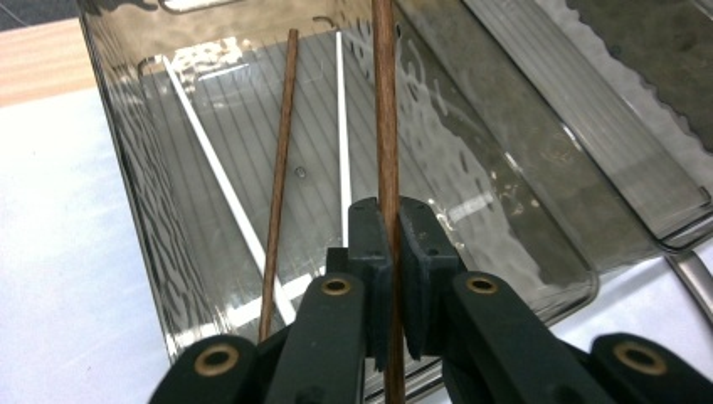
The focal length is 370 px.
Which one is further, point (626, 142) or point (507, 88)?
point (626, 142)

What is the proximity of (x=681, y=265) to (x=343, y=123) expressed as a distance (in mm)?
234

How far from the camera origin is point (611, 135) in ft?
0.895

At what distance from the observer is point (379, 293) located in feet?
0.243

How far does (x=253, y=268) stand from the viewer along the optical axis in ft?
0.665

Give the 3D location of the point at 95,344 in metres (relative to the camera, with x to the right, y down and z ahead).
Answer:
(-0.130, 0.071, 0.180)

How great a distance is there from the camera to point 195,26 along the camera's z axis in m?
0.254

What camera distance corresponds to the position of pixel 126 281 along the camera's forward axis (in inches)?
7.64

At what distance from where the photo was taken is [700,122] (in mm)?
248

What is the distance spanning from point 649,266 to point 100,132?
36.3 centimetres

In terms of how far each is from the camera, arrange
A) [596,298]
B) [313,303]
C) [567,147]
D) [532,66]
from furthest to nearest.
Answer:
[532,66], [596,298], [567,147], [313,303]

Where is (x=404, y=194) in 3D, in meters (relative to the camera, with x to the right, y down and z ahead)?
(0.031, -0.005, 0.232)

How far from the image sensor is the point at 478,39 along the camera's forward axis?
8.00 inches

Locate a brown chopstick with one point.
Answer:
(385, 118)

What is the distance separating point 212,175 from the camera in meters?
0.223

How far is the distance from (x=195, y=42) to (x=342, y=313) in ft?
0.875

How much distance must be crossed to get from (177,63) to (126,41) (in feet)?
0.103

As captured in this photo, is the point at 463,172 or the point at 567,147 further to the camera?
the point at 463,172
